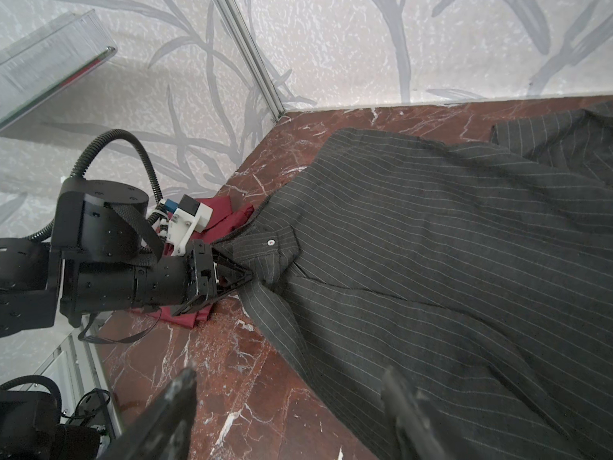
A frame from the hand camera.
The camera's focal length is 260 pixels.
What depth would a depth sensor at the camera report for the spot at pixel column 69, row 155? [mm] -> 479 millimeters or so.
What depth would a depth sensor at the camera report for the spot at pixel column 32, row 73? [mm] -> 349 millimeters or so.
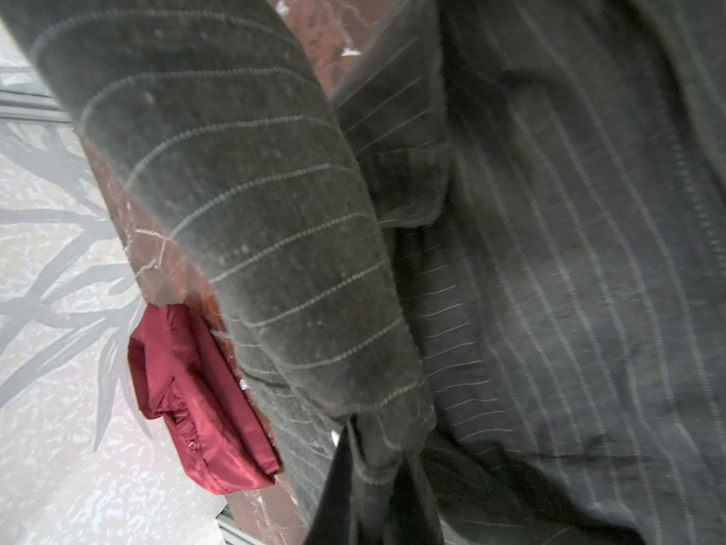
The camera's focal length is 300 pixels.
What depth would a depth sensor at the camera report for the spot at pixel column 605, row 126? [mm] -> 103 millimeters or so.
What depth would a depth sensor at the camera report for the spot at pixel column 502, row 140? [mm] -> 122 millimeters or so.
